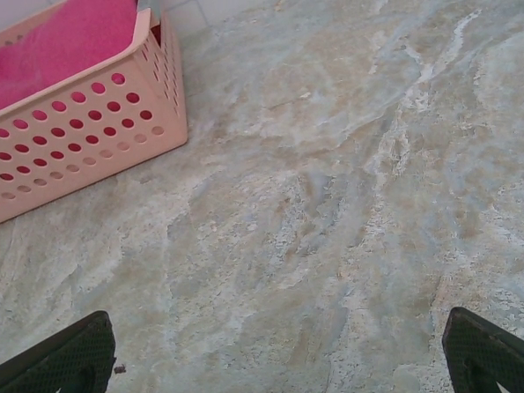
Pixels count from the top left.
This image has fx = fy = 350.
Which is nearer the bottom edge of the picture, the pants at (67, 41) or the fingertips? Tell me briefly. The fingertips are nearer the bottom of the picture than the pants at (67, 41).
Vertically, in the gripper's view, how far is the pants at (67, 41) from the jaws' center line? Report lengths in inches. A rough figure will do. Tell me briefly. Just 3 inches up.
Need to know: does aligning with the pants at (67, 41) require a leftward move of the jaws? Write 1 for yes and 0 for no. 1
